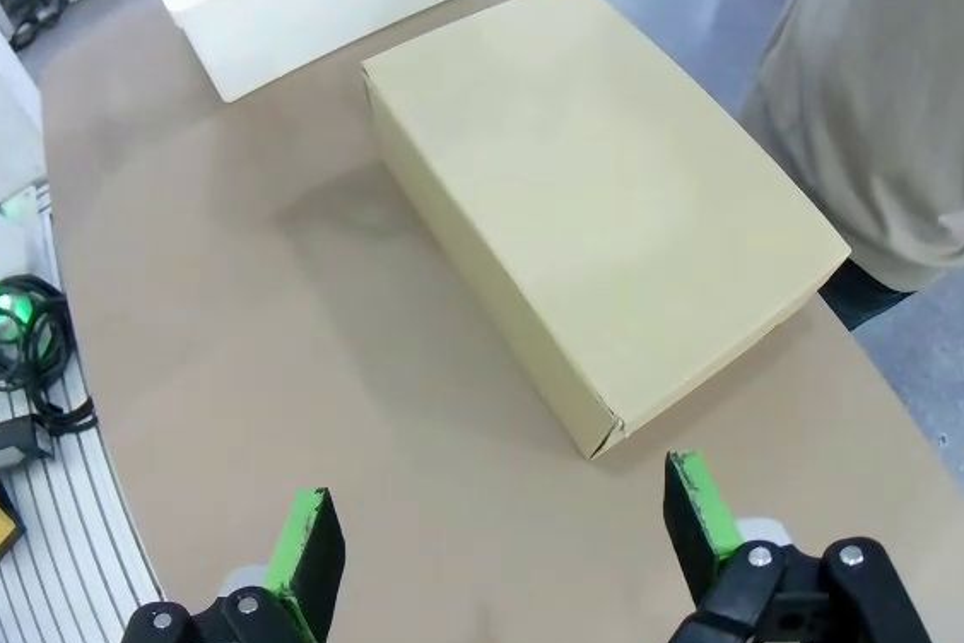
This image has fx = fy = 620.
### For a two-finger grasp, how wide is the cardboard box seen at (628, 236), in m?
0.234 m

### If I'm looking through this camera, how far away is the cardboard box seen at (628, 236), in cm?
39.5 cm

